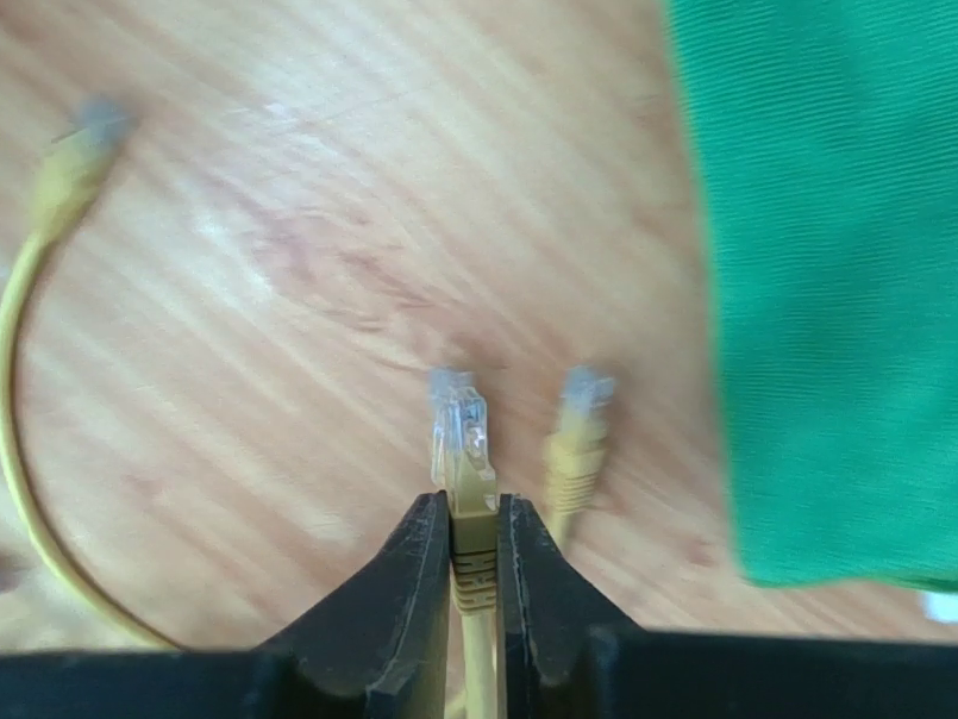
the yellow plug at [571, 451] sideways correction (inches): right 1.2
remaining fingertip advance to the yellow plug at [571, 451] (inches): 2.1
